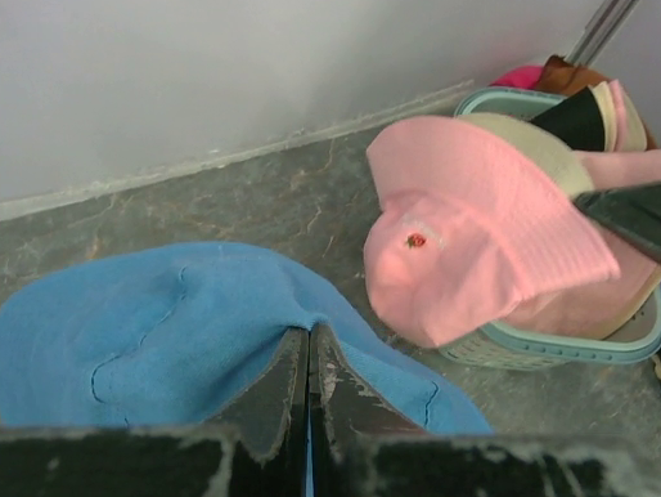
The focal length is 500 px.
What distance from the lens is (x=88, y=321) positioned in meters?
0.169

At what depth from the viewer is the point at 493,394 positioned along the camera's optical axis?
0.581m

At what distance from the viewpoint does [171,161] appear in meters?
0.648

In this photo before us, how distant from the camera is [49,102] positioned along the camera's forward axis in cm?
50.6

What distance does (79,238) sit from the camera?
1.988 ft

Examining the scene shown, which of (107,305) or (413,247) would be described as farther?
(413,247)

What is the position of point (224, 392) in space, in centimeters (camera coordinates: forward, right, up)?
(15.4, -3.3, -4.5)

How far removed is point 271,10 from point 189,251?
1.359 ft

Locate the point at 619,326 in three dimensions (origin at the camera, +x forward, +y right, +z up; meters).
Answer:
(0.488, 0.280, -0.076)

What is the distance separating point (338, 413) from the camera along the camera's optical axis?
0.268ft

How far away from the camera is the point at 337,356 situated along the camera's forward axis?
11.5 centimetres

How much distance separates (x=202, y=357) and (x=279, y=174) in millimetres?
545

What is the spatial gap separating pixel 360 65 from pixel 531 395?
1.480ft

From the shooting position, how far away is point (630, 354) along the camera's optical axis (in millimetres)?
433

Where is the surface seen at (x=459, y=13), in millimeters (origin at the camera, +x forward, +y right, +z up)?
(634, 160, 291)

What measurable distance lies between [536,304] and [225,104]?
1.341 ft

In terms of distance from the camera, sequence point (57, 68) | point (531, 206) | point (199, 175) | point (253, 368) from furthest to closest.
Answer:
point (199, 175) → point (57, 68) → point (531, 206) → point (253, 368)

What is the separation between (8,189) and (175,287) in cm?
53.9

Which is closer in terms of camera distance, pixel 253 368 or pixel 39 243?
pixel 253 368

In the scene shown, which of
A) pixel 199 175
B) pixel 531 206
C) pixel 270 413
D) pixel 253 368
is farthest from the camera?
pixel 199 175

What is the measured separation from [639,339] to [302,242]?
0.377m

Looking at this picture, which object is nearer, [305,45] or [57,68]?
[57,68]

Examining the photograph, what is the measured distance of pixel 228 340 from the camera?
0.154 metres
